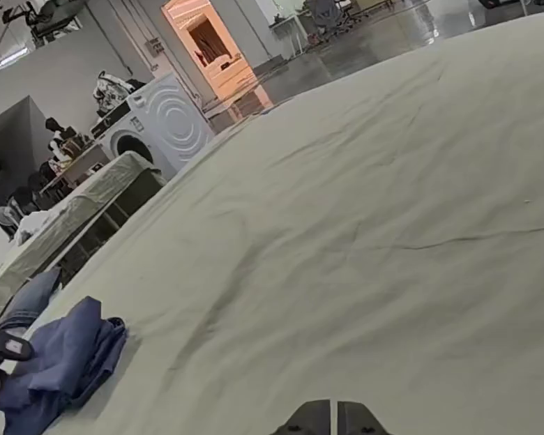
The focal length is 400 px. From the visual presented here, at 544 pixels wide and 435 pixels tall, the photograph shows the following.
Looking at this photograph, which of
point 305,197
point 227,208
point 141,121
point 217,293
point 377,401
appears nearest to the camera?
point 377,401

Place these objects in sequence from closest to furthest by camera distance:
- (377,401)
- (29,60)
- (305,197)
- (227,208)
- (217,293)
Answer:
(377,401), (217,293), (305,197), (227,208), (29,60)

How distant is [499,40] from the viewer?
676 millimetres

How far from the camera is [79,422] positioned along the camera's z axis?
1.299 ft

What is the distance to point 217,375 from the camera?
330mm

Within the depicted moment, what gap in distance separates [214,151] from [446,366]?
105.5cm

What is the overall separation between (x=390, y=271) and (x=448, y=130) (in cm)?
25.1

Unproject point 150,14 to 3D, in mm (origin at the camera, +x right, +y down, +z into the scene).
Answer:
(-2724, -4360, 7717)

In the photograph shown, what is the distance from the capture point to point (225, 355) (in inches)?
13.69

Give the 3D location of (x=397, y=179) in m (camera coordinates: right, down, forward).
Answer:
(0.141, -0.044, 0.433)

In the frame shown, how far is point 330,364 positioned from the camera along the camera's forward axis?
0.884ft

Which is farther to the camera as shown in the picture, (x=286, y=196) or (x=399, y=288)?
(x=286, y=196)

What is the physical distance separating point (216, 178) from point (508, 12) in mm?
3212

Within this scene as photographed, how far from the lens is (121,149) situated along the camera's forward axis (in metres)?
2.92

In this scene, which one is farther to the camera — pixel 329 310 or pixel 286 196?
pixel 286 196

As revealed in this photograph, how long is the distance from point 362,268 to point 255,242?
0.19 m

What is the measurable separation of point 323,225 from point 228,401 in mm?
221

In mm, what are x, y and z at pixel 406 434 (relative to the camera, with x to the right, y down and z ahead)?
(72, 122, 191)

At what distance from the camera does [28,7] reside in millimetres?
5853

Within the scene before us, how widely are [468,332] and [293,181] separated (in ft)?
1.35

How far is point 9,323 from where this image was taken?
1146mm

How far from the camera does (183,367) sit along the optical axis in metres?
0.37

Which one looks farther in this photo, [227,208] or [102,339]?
[227,208]
